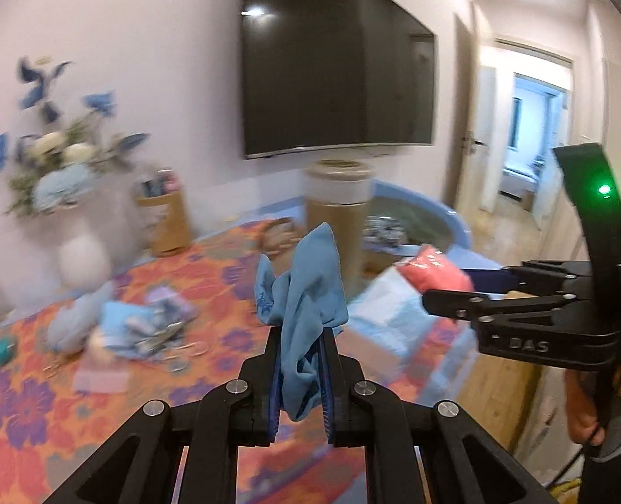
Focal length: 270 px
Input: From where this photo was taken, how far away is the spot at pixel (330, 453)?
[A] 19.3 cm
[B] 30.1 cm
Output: A
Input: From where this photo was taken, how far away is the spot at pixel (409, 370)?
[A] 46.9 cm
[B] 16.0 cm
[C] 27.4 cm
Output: C
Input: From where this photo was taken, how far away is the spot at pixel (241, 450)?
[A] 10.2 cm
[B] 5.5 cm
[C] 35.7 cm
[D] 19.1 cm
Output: D
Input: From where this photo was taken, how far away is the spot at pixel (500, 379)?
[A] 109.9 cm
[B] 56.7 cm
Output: A
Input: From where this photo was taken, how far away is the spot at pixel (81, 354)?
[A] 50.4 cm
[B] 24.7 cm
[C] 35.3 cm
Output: B
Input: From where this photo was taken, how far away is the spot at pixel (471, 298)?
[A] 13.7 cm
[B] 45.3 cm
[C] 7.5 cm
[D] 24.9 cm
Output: A
